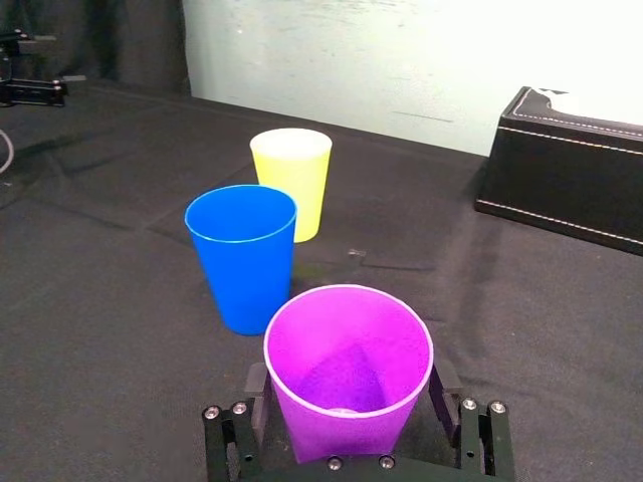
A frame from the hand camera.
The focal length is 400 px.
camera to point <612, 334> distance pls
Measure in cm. About 26.4 cm.
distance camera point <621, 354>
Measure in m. About 0.250 m.
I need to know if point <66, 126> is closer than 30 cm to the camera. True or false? False.
